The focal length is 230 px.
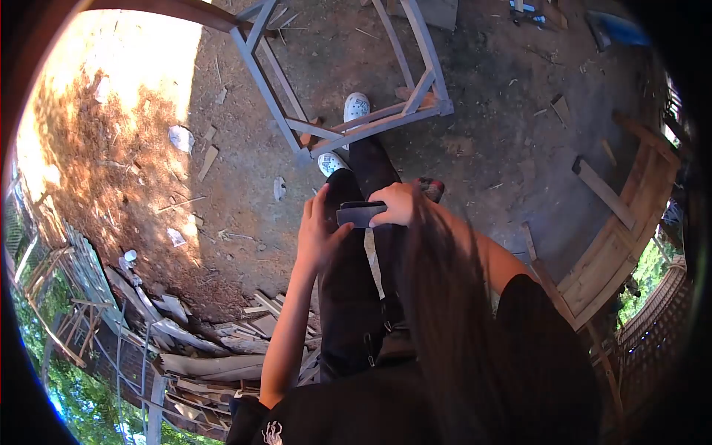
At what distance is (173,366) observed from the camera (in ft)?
4.394

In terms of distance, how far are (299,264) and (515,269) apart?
0.320 m

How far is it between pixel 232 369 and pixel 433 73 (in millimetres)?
2505

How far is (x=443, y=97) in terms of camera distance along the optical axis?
1.439 feet

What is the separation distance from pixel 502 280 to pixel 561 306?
1620 millimetres

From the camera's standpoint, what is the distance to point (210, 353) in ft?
5.658

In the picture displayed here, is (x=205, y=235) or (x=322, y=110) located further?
(x=205, y=235)

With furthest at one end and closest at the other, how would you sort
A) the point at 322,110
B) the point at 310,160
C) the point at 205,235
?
the point at 205,235 > the point at 322,110 > the point at 310,160

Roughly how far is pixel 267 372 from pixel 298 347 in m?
0.065

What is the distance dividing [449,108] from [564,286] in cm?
213.0

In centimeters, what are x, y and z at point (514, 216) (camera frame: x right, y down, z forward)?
(108.7, -7.7, 126.1)

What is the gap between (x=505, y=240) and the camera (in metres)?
1.382

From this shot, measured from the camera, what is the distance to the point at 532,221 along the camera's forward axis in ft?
4.286

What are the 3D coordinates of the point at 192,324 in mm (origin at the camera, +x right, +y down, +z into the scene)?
(-1614, 970, 1705)

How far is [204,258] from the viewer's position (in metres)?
1.248

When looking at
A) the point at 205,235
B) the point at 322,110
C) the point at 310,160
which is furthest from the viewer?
the point at 205,235

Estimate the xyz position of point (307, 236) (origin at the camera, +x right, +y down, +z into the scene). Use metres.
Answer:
(-0.073, 0.014, 0.359)

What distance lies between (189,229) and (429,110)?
134.1cm

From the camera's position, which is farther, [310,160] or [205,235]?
[205,235]

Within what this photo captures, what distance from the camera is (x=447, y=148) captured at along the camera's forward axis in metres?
0.963

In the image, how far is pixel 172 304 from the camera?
1398 millimetres

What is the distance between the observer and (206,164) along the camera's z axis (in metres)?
0.882
